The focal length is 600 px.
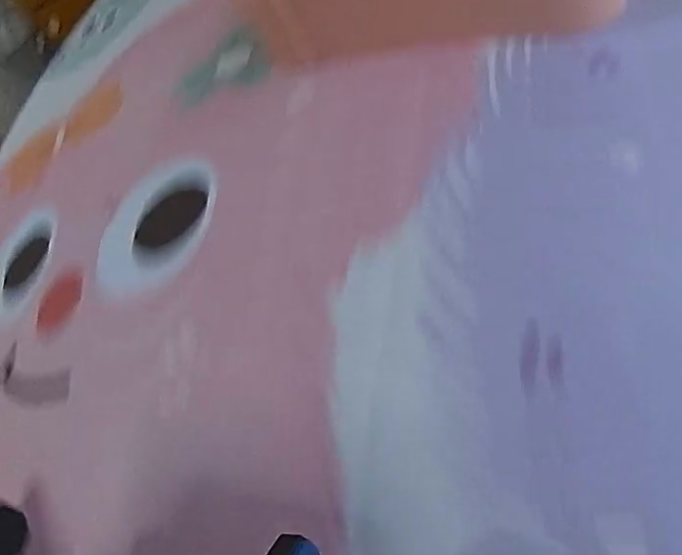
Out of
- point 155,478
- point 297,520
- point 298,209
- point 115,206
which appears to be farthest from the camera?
point 115,206

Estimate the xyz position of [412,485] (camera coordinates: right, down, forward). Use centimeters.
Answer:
(1.8, 5.5, 15.2)

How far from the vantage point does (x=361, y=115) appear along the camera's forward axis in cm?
23.6

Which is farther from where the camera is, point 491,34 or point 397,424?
point 491,34

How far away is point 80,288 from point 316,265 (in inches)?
4.91

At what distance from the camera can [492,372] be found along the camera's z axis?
15.9 cm

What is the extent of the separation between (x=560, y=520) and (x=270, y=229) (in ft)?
0.465

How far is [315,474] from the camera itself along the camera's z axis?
0.543 ft

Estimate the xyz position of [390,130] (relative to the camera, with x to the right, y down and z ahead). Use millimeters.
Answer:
(16, -55, 224)

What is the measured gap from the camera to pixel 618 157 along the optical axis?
0.180m

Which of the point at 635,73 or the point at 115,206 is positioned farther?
the point at 115,206

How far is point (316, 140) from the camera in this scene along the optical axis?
238mm

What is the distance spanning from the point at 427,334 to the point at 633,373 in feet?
0.195

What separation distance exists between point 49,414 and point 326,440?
0.445 feet

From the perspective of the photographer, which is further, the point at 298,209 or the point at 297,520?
the point at 298,209

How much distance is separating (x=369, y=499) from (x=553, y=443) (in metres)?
0.052

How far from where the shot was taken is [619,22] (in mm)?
216

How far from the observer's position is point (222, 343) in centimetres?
20.4

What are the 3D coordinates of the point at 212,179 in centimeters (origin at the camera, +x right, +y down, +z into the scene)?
(-5.6, -4.2, 25.3)

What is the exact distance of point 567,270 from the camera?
0.166 metres

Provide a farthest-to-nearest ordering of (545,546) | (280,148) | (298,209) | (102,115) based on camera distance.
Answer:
(102,115)
(280,148)
(298,209)
(545,546)

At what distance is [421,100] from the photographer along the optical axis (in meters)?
0.227

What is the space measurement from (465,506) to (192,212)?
0.165m
